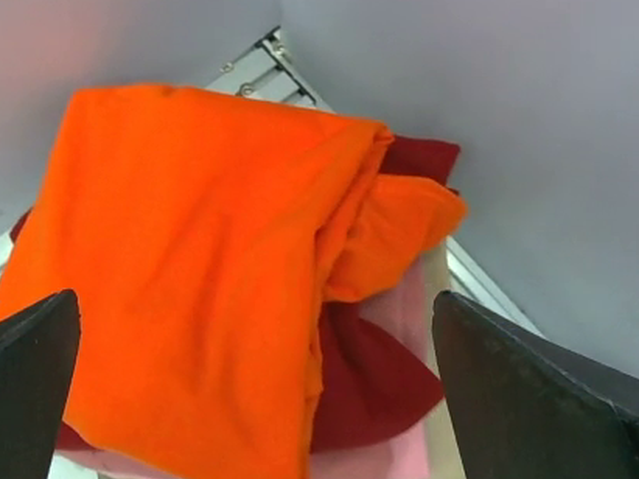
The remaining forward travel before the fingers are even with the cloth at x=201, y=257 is 125 mm.
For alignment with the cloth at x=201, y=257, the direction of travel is left.
